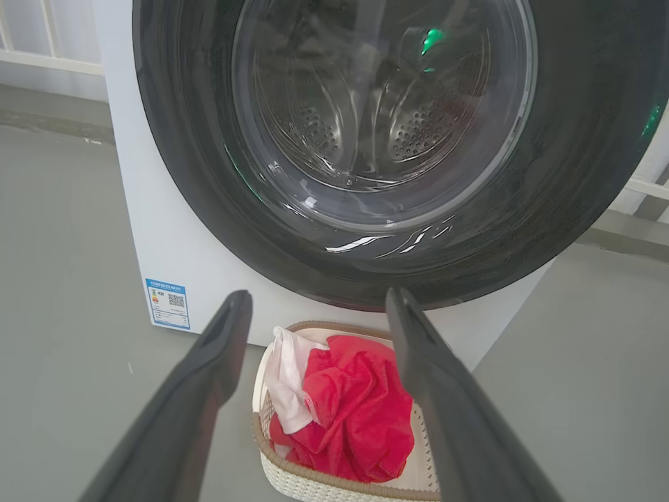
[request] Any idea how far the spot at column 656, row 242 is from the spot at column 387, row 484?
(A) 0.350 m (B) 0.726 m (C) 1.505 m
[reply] C
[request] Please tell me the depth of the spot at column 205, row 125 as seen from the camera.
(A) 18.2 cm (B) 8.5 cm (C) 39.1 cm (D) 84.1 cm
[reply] C
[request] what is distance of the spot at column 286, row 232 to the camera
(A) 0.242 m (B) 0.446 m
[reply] B
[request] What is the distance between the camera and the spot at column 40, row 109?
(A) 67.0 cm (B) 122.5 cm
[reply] B
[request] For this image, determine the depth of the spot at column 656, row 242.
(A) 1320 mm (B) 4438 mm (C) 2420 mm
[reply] A
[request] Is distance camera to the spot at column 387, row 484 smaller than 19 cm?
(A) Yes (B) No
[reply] B
